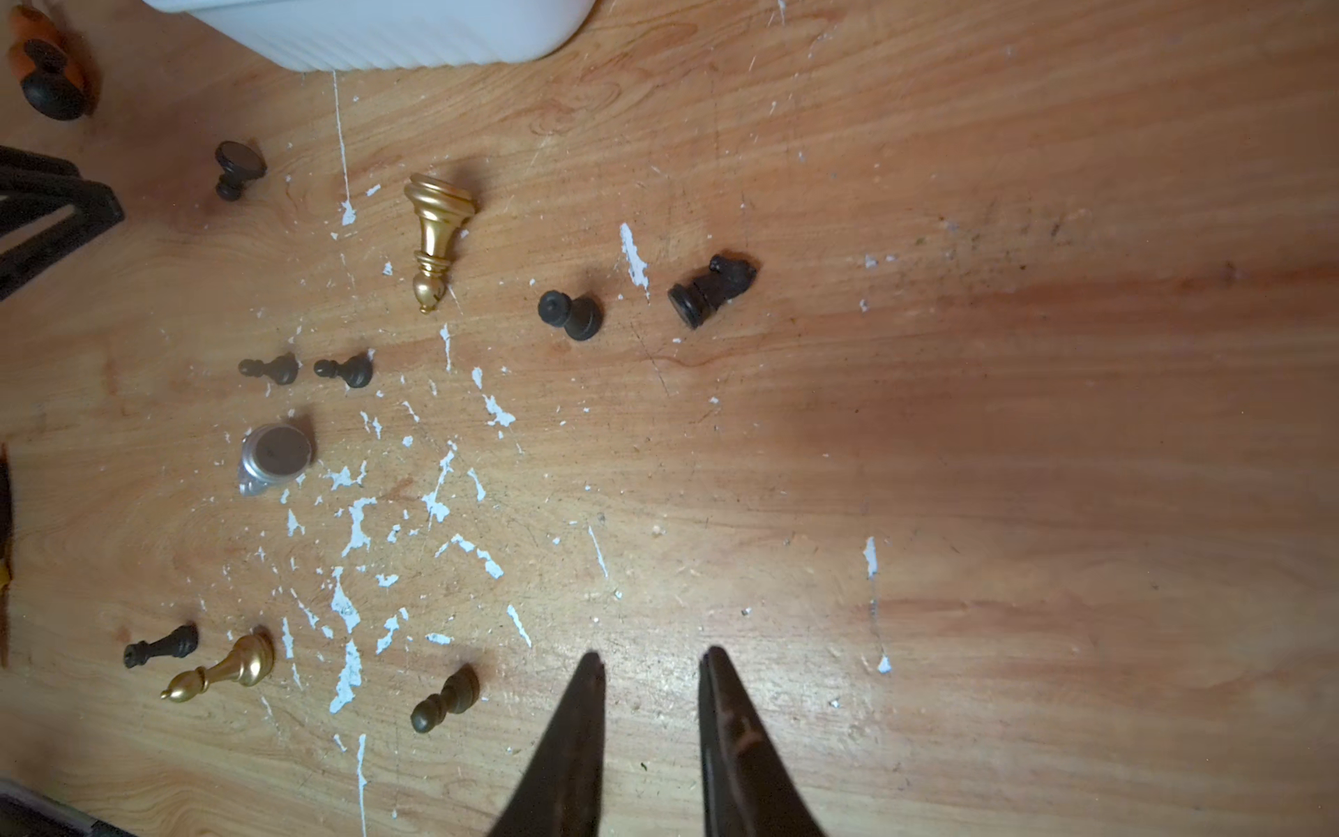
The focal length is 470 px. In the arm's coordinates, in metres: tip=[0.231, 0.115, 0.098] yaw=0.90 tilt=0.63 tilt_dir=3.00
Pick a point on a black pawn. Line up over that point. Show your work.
Black pawn: pixel (574, 315)
Where the gripper would land: (738, 568)
Gap right in the image ≈ -0.062 m
Gap up in the image ≈ 0.091 m
Image right, in the arm's axes = (cos(yaw), sin(yaw)) = (cos(0.90), sin(0.90)) = (0.622, 0.783)
Image up, in the arm's axes = (-sin(yaw), cos(yaw)) = (-0.783, 0.622)
Move = gap right × image right + gap up × image up = -0.062 × (0.622, 0.783) + 0.091 × (-0.783, 0.622) = (-0.110, 0.008) m
New position = tip + move = (0.231, 0.115) + (-0.110, 0.008) = (0.121, 0.123) m
Distance to move = √((-0.110)² + 0.008²) = 0.110 m
Lined up before the move (within 0.02 m)? 0.110 ≥ 0.02, so no
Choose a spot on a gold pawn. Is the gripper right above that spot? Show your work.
Gold pawn: pixel (248, 664)
Where the gripper would land: (738, 568)
Gap right in the image ≈ -0.262 m
Gap up in the image ≈ -0.069 m
Image right, in the arm's axes = (cos(yaw), sin(yaw)) = (cos(0.90), sin(0.90)) = (0.622, 0.783)
Image up, in the arm's axes = (-sin(yaw), cos(yaw)) = (-0.783, 0.622)
Move = gap right × image right + gap up × image up = -0.262 × (0.622, 0.783) + (-0.069) × (-0.783, 0.622) = (-0.109, -0.248) m
New position = tip + move = (0.231, 0.115) + (-0.109, -0.248) = (0.122, -0.133) m
Distance to move = √((-0.109)² + (-0.248)²) = 0.271 m
Lined up (within 0.02 m)? 0.271 ≥ 0.02, so no
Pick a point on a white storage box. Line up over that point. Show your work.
White storage box: pixel (304, 33)
Where the gripper would land: (738, 568)
Gap right in the image ≈ -0.190 m
Gap up in the image ≈ 0.218 m
Image right, in the arm's axes = (cos(yaw), sin(yaw)) = (cos(0.90), sin(0.90)) = (0.622, 0.783)
Image up, in the arm's axes = (-sin(yaw), cos(yaw)) = (-0.783, 0.622)
Move = gap right × image right + gap up × image up = -0.190 × (0.622, 0.783) + 0.218 × (-0.783, 0.622) = (-0.289, -0.013) m
New position = tip + move = (0.231, 0.115) + (-0.289, -0.013) = (-0.058, 0.102) m
Distance to move = √((-0.289)² + (-0.013)²) = 0.289 m
Lined up before the move (within 0.02 m)? 0.289 ≥ 0.02, so no
